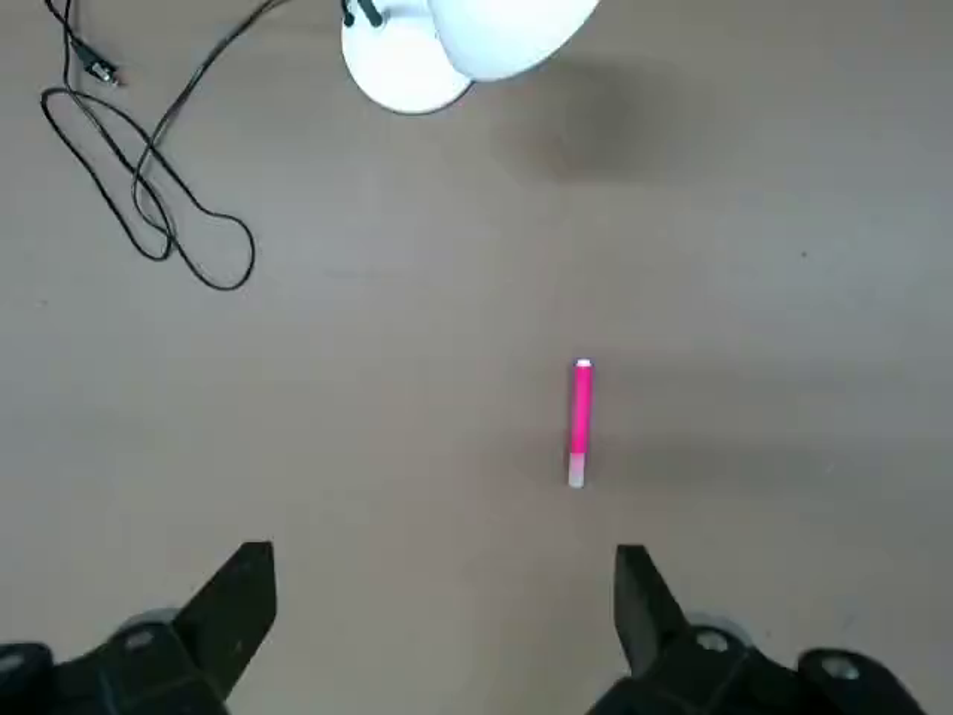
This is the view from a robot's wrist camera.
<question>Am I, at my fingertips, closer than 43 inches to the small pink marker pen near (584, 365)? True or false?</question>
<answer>True</answer>
